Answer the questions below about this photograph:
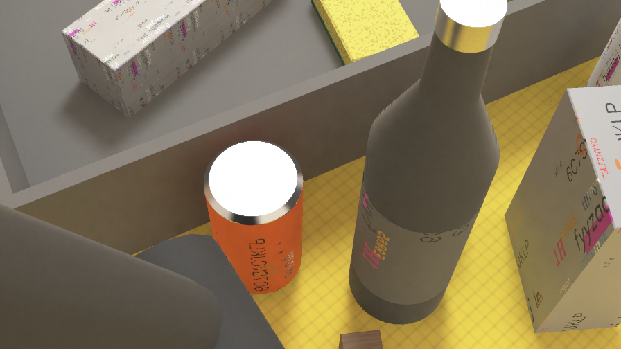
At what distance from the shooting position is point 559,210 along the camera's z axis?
1.656 ft

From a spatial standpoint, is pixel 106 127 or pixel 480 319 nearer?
pixel 480 319

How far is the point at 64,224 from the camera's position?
523 millimetres

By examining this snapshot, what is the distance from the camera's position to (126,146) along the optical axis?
0.65 metres

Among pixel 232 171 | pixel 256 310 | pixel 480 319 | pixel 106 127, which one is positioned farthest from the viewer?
pixel 106 127

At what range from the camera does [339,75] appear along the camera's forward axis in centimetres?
54.6

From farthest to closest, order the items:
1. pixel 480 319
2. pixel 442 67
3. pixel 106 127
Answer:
pixel 106 127, pixel 480 319, pixel 442 67

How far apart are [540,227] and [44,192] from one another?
344 mm

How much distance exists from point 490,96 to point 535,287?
193 mm

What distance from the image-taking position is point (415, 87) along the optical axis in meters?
0.40

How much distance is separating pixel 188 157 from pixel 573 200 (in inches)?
10.24

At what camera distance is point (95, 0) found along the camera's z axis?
2.432 ft

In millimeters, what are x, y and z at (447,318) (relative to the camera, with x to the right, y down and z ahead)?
(105, 110, 576)

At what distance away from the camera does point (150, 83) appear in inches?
26.01

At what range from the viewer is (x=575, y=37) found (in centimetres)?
66.3

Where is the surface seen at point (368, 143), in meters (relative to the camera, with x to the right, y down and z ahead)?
(0.033, -0.018, 0.435)

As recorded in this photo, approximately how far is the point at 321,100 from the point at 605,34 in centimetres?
30.3

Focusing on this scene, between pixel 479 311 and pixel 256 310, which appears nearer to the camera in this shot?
pixel 256 310

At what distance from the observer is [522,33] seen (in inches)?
24.17

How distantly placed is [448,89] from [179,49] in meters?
0.36

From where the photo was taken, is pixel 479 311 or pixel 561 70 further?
pixel 561 70

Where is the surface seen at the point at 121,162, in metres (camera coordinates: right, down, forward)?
(-0.126, -0.008, 0.503)

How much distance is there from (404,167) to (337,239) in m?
0.21
